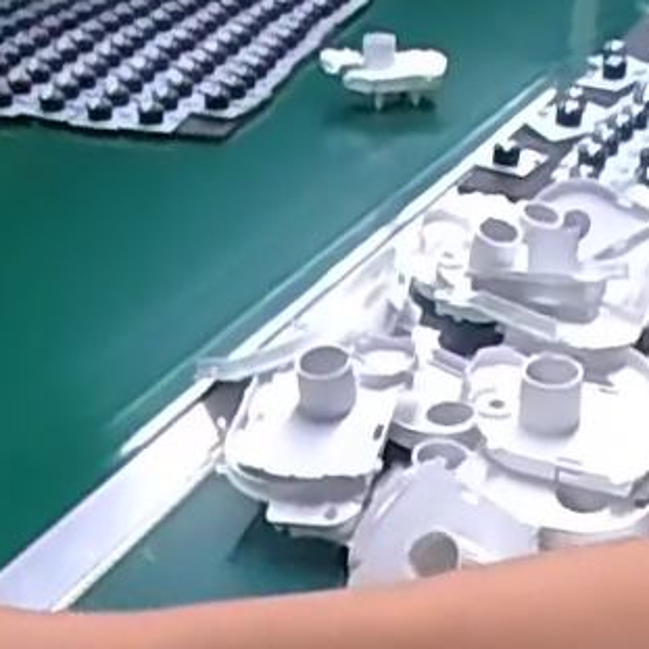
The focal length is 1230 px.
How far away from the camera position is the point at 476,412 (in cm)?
55.5

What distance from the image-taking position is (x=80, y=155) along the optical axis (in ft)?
3.197

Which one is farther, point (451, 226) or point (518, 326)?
point (451, 226)

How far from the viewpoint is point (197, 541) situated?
21.39 inches

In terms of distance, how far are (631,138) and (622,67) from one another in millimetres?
164

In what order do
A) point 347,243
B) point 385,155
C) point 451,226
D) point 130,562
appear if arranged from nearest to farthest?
point 130,562 < point 451,226 < point 347,243 < point 385,155

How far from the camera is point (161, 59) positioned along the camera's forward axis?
3.561ft

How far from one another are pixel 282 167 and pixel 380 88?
4.02 inches

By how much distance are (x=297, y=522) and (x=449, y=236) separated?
23.9 cm

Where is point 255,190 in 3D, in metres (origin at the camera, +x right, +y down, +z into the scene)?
(-0.054, -0.105, 1.001)

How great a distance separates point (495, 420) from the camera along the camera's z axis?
0.539m

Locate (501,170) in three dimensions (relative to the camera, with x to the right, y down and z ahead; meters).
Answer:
(0.130, -0.111, 0.907)

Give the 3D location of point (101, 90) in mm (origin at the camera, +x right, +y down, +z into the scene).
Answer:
(-179, -185, 1023)

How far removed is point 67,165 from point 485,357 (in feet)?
1.617

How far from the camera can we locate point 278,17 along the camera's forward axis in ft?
3.954

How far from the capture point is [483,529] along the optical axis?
18.88 inches

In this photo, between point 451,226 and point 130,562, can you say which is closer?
point 130,562

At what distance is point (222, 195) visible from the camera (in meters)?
0.997

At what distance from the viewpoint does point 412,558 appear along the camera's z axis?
1.551 feet

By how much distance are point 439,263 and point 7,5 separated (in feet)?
2.205

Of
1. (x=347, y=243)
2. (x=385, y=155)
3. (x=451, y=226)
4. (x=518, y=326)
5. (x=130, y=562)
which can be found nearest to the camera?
(x=130, y=562)

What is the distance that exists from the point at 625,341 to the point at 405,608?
31.3cm
